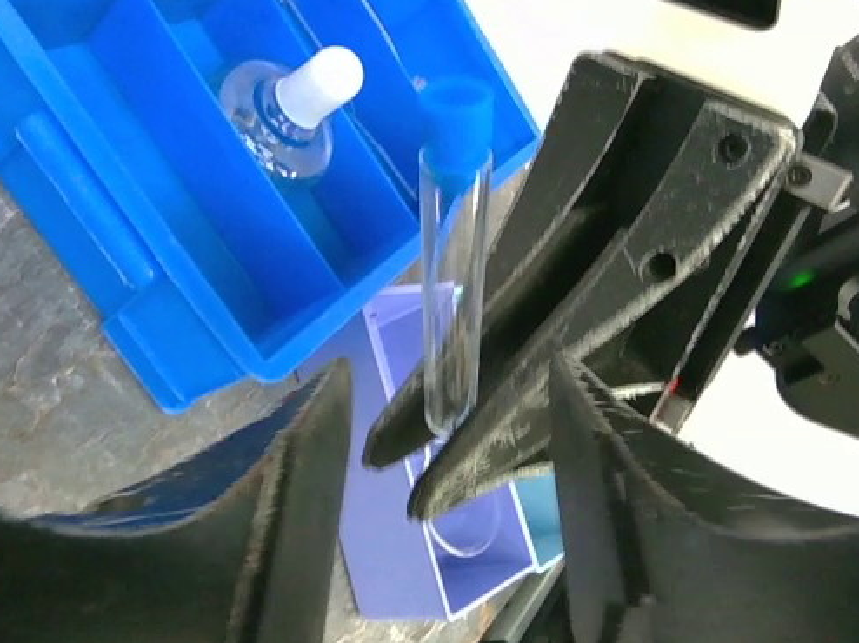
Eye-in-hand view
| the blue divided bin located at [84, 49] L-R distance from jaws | 8 in to the left |
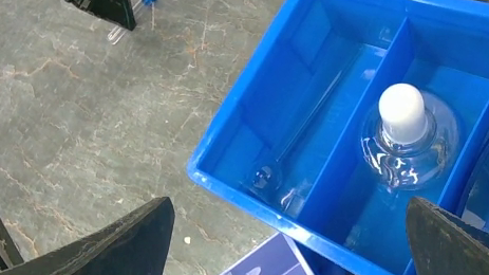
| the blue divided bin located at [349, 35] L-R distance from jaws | 2 in to the right |
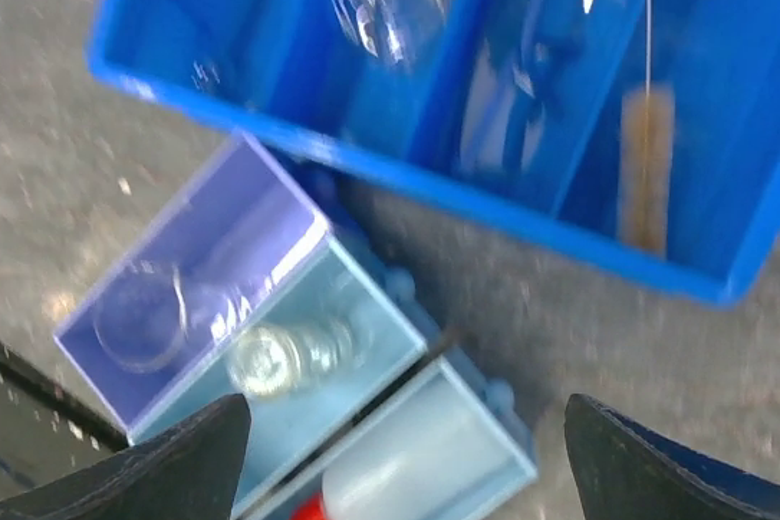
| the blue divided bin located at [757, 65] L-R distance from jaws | 8 in to the right |
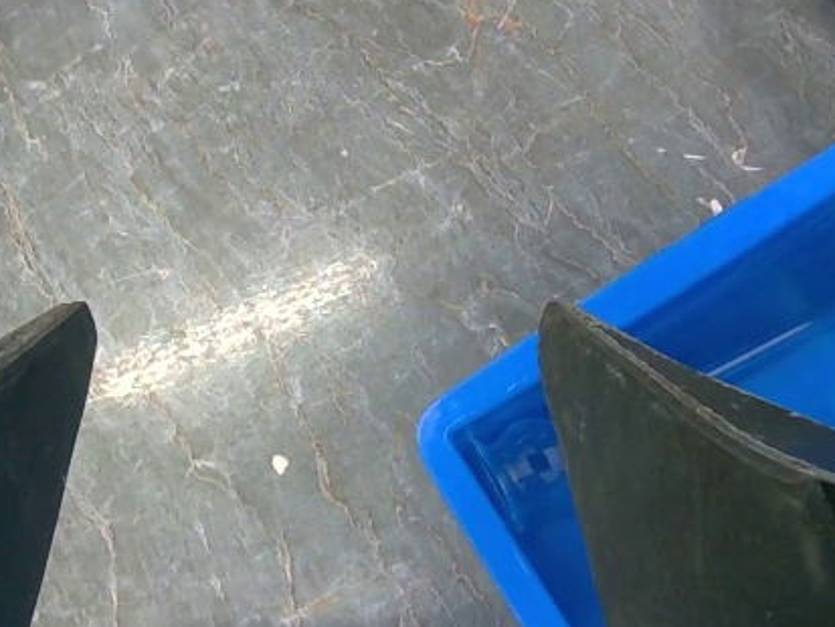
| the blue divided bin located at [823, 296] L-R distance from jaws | 7 in to the right |
